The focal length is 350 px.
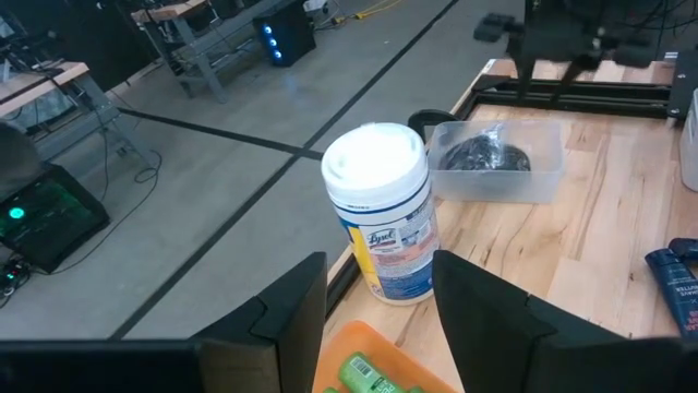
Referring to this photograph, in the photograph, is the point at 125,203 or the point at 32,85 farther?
the point at 125,203

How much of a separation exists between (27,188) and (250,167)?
129.6 centimetres

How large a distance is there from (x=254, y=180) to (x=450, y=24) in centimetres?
250.9

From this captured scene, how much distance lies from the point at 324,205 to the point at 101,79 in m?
3.699

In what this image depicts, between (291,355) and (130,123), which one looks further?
(130,123)

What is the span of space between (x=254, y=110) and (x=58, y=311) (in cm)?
205.3

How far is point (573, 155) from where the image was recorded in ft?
1.834

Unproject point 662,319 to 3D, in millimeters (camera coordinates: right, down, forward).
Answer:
(324, 124, 364)

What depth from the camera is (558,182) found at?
0.478 meters

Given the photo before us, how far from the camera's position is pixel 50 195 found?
7.104 ft

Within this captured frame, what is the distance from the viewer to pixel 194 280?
184.8 cm

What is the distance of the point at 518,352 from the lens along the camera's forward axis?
0.062 m

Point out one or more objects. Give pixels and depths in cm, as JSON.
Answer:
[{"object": "bottles", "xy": [365, 377], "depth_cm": 36.9}]

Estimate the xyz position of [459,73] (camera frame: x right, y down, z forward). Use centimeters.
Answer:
(83.7, -97.7, 272.1)

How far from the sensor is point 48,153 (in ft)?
8.985

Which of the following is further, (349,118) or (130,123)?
(130,123)

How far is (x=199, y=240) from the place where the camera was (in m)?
2.069

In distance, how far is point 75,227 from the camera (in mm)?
2275
